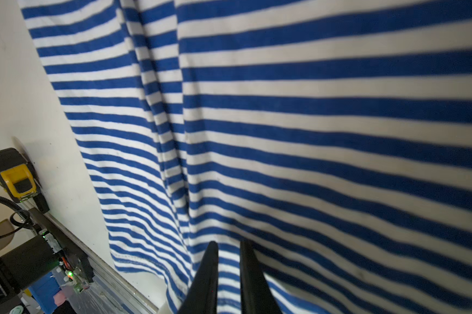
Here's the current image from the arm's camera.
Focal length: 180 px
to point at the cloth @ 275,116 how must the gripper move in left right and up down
1.8 cm to the right, 6.8 cm up.
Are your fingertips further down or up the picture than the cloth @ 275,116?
Down.
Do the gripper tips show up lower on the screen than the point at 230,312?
No.
